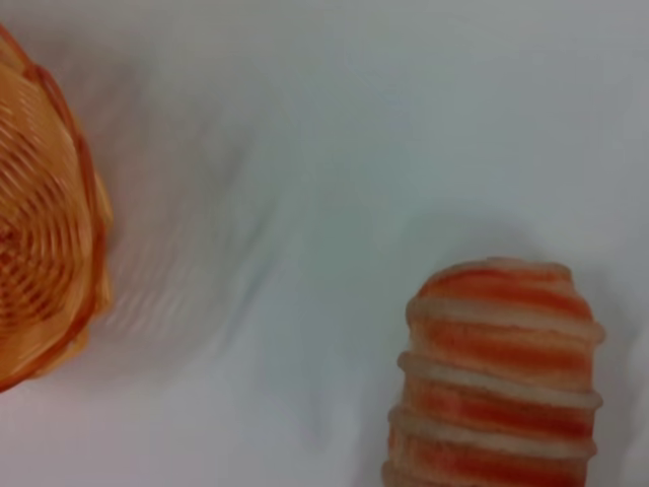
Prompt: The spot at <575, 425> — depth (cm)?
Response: 17.9

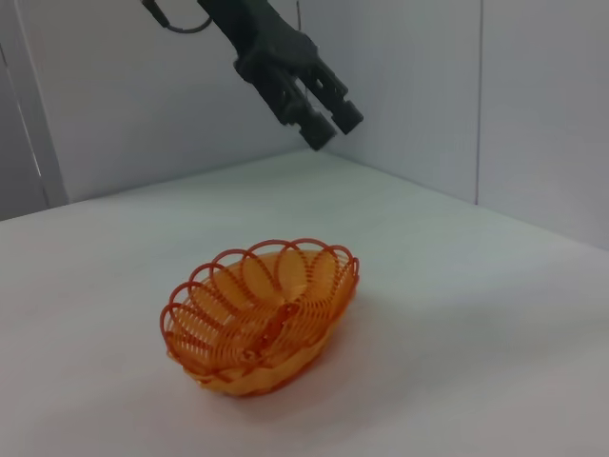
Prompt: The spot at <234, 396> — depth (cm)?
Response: 39.0

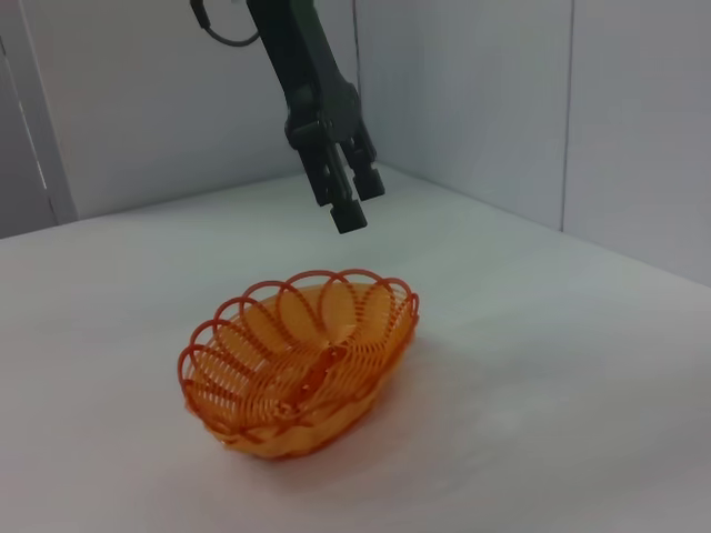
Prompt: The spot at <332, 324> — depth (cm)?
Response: 44.3

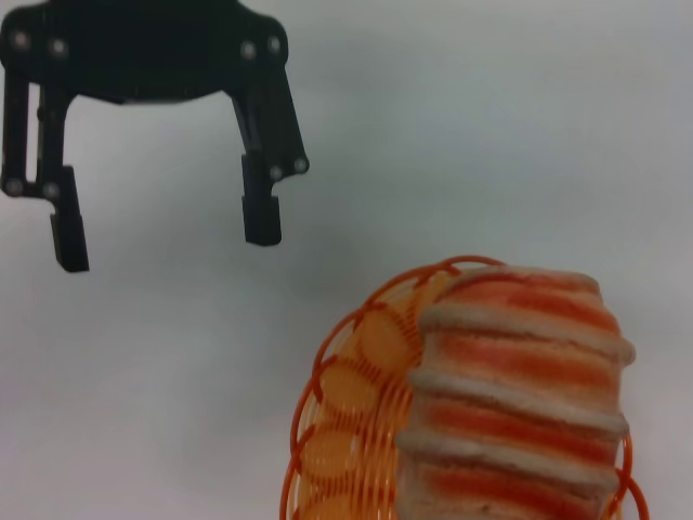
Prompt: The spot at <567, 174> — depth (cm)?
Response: 35.9

